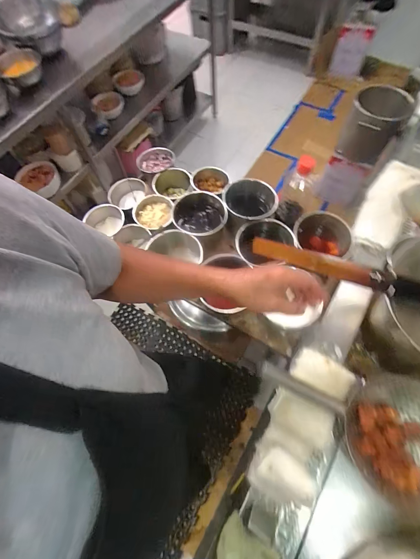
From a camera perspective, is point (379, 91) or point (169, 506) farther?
point (379, 91)

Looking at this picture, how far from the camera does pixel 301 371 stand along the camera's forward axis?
569 millimetres

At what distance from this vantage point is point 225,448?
1.141m

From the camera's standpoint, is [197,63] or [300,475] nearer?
[300,475]

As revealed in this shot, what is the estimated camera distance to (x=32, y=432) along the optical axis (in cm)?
16.6

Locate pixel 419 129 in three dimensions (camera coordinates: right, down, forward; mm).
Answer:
(666, -479, 846)

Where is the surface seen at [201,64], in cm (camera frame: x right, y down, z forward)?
(-4.8, -121.4, 149.7)

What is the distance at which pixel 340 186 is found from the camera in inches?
57.02

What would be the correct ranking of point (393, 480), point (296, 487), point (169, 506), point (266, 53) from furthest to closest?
point (266, 53), point (169, 506), point (393, 480), point (296, 487)

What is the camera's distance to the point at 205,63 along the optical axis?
4.870 feet

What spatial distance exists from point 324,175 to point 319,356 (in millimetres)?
1200

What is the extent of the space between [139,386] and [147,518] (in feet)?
3.776

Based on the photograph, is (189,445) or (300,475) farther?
(189,445)

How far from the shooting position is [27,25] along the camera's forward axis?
42.38 inches

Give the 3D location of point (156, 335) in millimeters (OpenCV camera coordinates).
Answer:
(-272, 288, 1358)

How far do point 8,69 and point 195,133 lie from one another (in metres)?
1.154

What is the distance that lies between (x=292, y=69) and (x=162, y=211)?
202.8cm

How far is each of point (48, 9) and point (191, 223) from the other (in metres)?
1.209

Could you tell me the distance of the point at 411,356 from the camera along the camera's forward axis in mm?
532

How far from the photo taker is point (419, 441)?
1.742 ft

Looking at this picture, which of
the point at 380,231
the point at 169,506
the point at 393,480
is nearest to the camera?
the point at 393,480

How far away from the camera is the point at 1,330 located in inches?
6.48

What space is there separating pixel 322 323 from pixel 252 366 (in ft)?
2.160
